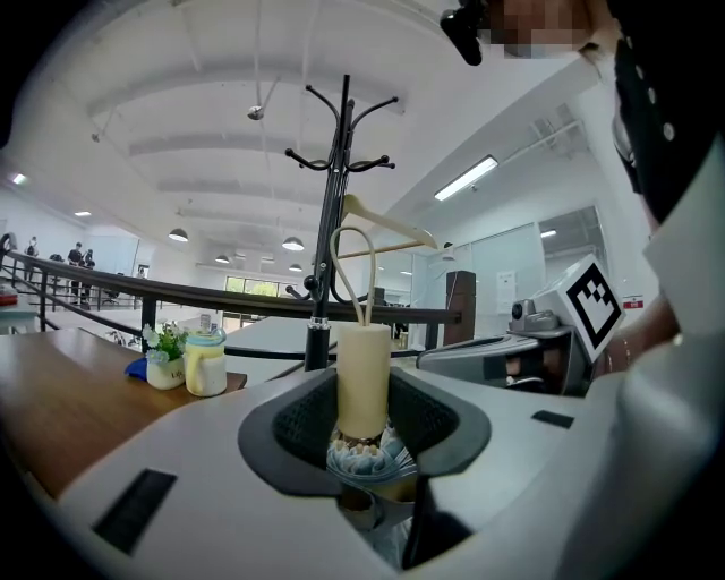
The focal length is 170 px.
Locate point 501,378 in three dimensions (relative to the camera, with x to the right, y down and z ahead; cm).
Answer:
(10.5, 6.9, 9.9)

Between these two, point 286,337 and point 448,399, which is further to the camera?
point 286,337

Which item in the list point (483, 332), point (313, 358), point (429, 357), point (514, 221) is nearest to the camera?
point (429, 357)

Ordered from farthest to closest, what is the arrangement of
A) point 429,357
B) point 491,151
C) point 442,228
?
point 442,228 > point 491,151 > point 429,357

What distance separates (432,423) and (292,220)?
16.852 feet

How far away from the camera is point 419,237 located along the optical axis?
11.41 inches

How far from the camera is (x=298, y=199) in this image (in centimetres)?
367.8

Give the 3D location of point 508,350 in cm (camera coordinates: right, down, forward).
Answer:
(10.8, 4.6, 10.0)

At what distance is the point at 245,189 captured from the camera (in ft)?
10.279

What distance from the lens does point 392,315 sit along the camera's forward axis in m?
0.794

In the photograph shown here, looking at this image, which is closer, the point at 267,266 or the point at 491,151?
the point at 491,151

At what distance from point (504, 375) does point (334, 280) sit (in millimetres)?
340

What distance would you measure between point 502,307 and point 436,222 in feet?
7.153

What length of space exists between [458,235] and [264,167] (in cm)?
413.4

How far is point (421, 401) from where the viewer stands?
6.5 centimetres

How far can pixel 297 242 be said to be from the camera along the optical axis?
11.680 ft

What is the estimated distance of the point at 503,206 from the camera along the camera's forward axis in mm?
2066

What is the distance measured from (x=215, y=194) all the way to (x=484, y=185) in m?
5.545

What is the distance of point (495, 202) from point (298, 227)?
15.572 ft

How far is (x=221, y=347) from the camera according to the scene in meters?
0.376

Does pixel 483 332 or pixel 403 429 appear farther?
pixel 483 332

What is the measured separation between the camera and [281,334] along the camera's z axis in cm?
196.3

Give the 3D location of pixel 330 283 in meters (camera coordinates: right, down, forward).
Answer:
(-0.070, -0.010, 0.371)
